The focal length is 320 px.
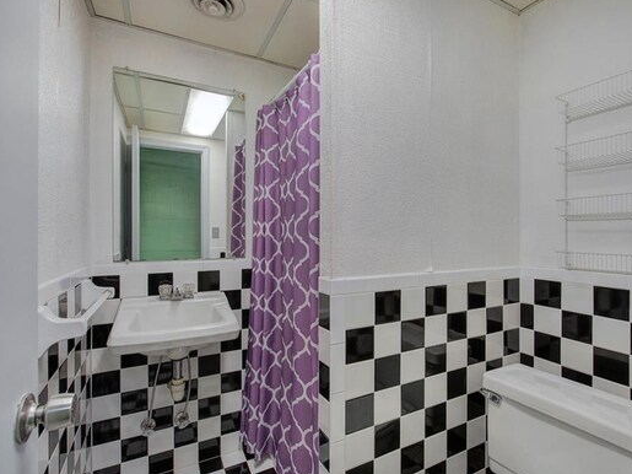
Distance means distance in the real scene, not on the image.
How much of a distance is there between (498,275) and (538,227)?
28 centimetres

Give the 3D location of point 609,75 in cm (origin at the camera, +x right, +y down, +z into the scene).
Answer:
(109, -60, 110)

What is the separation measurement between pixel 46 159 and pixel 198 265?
0.86 meters

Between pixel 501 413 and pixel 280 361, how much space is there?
92 cm

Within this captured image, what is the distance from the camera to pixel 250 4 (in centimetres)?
145

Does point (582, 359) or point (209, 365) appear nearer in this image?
point (582, 359)

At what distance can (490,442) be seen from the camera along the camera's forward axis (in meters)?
1.10

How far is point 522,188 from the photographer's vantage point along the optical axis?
4.51 feet

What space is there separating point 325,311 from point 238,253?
93cm

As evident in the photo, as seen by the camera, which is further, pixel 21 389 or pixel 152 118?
pixel 152 118

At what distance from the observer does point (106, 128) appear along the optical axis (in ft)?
5.23

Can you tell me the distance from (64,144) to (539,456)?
184 cm

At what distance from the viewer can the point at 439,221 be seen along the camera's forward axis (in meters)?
1.19

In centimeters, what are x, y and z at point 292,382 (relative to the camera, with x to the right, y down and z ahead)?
(-9, 60, 134)

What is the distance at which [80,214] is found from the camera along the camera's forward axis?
1386mm

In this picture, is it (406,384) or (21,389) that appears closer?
(21,389)

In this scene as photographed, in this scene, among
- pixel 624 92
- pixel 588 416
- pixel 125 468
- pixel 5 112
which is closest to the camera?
pixel 5 112

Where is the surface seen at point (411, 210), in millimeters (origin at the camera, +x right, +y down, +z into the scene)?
(347, -94, 1126)

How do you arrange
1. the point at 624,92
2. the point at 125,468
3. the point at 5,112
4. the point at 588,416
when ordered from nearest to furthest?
the point at 5,112 → the point at 588,416 → the point at 624,92 → the point at 125,468

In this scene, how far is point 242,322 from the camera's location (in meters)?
1.79

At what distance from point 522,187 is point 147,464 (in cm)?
217

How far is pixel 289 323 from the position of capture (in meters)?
1.40

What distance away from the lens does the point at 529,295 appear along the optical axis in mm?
1333
